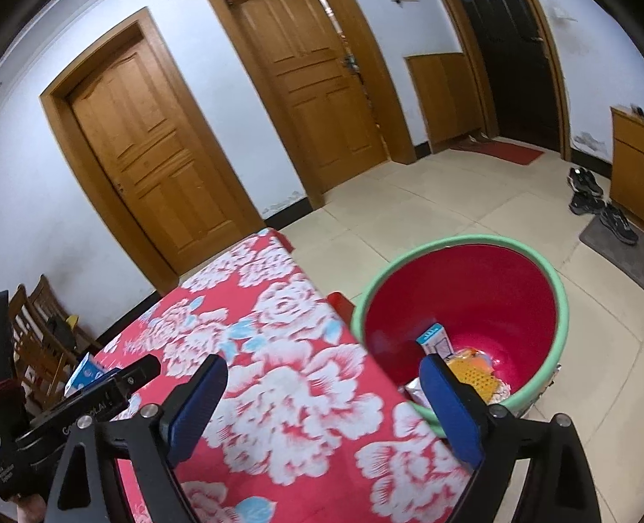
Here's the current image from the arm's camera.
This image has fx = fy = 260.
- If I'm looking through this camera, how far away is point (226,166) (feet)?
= 5.1
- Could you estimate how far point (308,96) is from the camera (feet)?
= 5.7
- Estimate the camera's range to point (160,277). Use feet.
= 5.8
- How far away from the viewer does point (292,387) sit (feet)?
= 0.7
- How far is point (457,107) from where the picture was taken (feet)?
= 6.0
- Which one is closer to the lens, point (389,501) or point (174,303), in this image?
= point (389,501)
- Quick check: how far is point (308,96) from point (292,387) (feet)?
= 6.7
